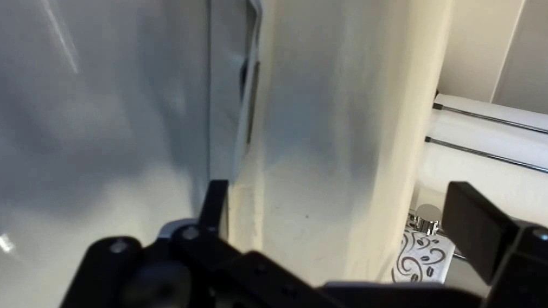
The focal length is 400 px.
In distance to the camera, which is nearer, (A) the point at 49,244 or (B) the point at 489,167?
(A) the point at 49,244

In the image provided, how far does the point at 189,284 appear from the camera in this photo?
0.114m

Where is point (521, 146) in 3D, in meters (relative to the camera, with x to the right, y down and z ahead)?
(0.266, -0.008, 0.438)

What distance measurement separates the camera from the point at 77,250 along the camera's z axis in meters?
0.137

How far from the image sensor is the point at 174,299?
114mm

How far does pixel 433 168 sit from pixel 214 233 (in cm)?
43.1

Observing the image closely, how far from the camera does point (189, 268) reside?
10.8cm

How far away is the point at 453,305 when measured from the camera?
0.298ft

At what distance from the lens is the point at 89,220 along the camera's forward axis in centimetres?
13.8

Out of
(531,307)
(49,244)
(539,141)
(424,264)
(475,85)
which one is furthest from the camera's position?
(475,85)

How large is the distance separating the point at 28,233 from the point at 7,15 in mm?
63

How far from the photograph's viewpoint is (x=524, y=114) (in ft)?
1.518

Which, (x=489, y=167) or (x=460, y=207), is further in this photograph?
(x=489, y=167)

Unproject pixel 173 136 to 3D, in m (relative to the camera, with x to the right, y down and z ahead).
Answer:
(-0.042, -0.007, 0.164)

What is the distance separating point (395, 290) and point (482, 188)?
1.405 ft

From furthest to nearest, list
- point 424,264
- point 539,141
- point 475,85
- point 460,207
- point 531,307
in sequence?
point 475,85 > point 539,141 > point 424,264 > point 460,207 > point 531,307

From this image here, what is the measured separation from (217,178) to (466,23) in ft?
1.551

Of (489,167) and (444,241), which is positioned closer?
(444,241)

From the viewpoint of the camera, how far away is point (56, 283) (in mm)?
133

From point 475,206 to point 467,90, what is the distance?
0.496 meters

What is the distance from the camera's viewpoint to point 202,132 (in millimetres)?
179

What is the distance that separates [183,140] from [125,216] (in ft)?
0.129

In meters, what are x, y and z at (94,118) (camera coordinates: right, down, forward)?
(-0.058, -0.012, 0.127)
